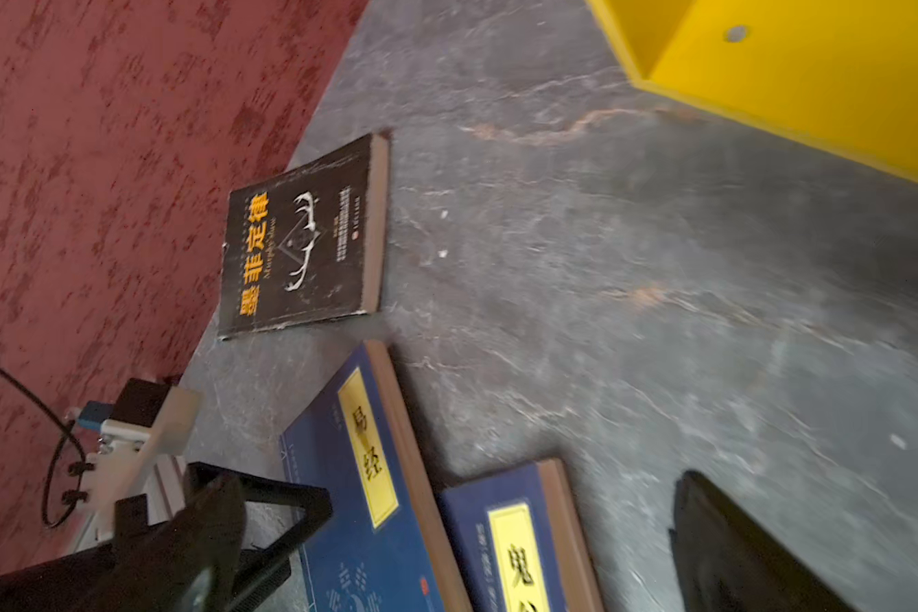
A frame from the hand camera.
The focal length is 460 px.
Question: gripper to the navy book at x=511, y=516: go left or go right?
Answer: right

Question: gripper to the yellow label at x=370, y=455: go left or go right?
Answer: left

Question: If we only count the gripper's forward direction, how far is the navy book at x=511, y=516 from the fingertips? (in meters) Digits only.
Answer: 0.094

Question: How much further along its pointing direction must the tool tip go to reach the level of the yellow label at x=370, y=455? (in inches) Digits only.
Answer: 5.9

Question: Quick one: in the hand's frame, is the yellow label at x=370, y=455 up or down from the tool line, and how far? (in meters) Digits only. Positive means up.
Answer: -0.164

